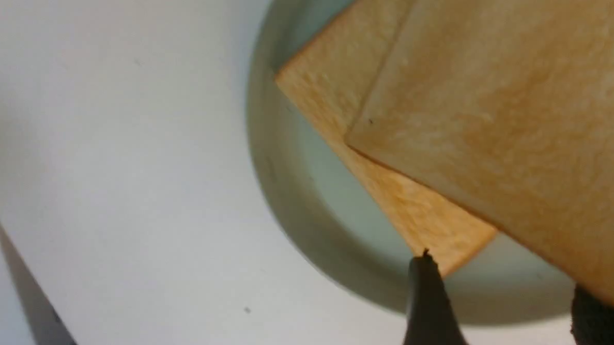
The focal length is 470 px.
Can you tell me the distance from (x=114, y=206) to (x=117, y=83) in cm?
8.1

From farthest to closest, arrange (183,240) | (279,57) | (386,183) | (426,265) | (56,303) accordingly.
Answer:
(56,303)
(183,240)
(279,57)
(386,183)
(426,265)

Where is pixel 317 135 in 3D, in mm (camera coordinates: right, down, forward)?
(5, -18, 222)

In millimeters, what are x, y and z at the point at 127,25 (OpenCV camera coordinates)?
(-117, -96, 314)

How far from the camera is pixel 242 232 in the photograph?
0.859ft

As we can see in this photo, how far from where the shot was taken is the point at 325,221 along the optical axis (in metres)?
0.217

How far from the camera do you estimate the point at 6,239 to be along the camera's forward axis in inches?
14.55

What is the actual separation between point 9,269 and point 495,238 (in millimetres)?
353

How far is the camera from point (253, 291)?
25.6 cm

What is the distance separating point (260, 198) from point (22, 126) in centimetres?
21.9

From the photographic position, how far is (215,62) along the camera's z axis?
27.4 centimetres

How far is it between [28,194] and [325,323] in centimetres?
25.6

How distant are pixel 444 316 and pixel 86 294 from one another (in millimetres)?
299

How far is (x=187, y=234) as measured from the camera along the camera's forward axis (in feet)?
0.925

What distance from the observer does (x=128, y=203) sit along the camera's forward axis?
309mm

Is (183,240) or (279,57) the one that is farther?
(183,240)

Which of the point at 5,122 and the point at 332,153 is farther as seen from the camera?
the point at 5,122

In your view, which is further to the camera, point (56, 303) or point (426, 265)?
point (56, 303)

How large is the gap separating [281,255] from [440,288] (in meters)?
0.161

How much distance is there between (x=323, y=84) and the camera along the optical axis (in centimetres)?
21.4

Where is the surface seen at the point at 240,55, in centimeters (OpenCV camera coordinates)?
(-3.7, -6.6, 26.6)

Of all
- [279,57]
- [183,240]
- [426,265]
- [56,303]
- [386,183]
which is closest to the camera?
[426,265]

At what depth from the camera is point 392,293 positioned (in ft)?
0.639
